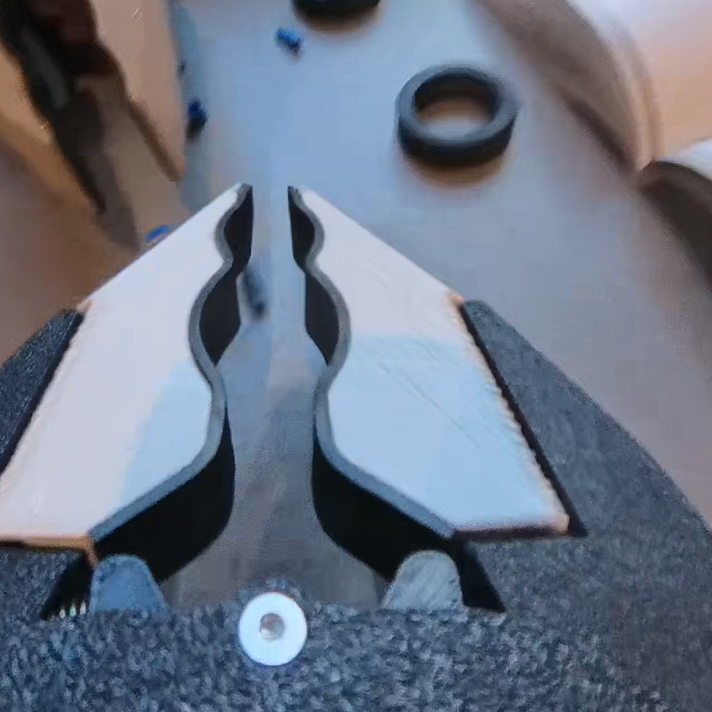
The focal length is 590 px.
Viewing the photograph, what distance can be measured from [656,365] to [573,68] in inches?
4.23

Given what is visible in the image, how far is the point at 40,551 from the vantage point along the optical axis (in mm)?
63

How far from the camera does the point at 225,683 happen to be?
53mm

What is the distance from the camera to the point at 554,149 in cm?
21.2

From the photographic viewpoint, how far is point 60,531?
64 mm

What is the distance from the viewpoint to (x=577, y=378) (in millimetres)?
182

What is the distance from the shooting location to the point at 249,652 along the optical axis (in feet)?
0.181

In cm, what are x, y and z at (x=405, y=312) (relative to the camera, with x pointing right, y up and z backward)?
(0.7, 0.8, -9.7)

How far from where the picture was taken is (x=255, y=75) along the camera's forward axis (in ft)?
0.770

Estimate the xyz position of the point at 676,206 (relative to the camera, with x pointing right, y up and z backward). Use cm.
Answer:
(10.2, 5.2, -20.1)

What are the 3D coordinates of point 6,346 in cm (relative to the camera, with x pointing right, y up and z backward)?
(-12.2, 0.4, -19.2)

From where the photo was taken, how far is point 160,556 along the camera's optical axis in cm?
7.2

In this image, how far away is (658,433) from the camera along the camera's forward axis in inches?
6.93
